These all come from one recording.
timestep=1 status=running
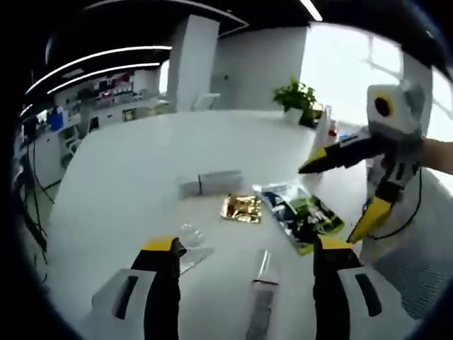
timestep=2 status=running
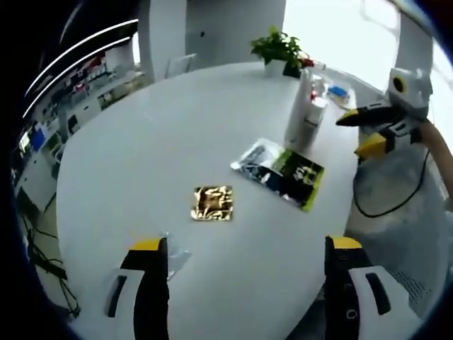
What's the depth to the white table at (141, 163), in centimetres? approx. 28 cm
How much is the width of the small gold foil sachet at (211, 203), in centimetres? approx. 6 cm
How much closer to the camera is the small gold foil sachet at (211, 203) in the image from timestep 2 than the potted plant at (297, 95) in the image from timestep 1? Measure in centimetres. 71 cm
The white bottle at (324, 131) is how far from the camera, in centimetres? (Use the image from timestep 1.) approx. 28 cm
